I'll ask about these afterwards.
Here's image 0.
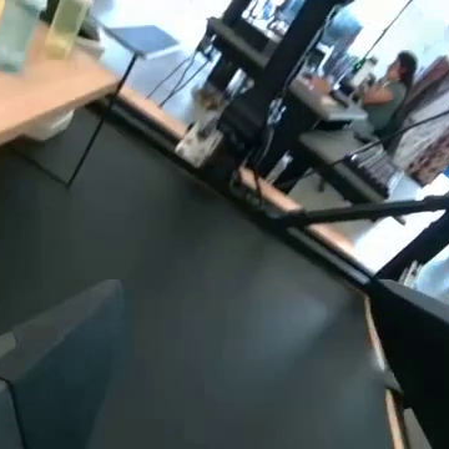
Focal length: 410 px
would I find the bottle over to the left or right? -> left
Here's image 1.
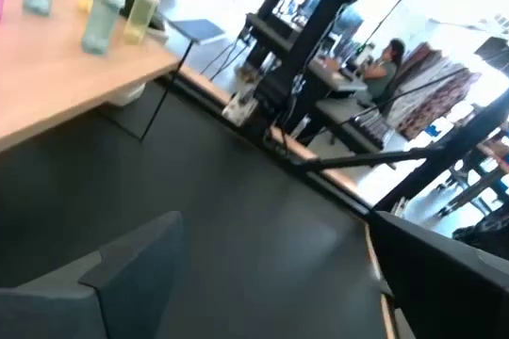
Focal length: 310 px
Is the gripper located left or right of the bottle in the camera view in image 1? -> right
